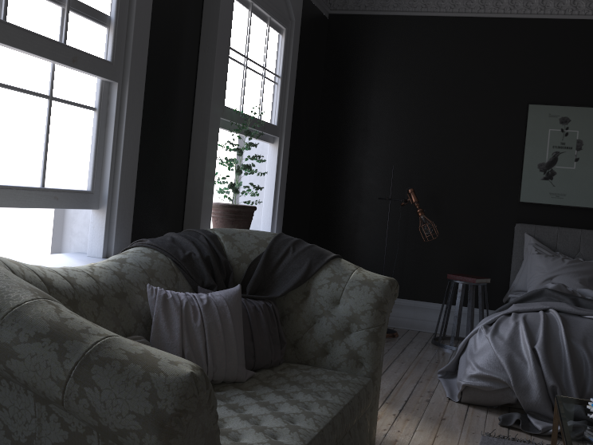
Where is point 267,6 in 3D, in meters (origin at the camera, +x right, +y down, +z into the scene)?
(-0.25, -1.85, 6.02)

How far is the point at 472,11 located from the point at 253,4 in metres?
3.00

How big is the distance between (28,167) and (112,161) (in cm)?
61

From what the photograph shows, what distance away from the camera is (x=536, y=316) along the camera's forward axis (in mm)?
5127

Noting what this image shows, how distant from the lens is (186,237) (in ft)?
12.8

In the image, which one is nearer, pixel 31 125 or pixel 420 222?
pixel 31 125

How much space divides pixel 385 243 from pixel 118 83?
458 centimetres

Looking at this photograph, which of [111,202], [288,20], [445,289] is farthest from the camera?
[445,289]

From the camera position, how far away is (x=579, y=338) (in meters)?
4.85

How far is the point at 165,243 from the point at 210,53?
6.23 feet

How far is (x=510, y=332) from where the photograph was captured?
500cm

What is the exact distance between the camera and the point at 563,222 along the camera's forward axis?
24.3ft

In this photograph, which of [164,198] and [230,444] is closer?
[230,444]

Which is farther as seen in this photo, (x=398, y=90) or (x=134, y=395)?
(x=398, y=90)

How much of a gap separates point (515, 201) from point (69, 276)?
5667mm

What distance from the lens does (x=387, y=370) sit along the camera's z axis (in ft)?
19.2

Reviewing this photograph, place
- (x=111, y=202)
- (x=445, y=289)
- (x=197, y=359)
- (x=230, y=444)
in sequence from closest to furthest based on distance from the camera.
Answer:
(x=230, y=444) < (x=197, y=359) < (x=111, y=202) < (x=445, y=289)

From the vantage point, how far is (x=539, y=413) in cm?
462

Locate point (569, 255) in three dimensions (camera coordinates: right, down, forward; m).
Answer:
(2.83, 0.34, 7.22)

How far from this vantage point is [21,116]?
3399mm

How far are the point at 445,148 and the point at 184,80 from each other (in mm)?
3721

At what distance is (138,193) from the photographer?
4.54 m

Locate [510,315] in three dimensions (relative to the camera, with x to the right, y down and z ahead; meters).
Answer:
(1.63, 0.71, 5.33)
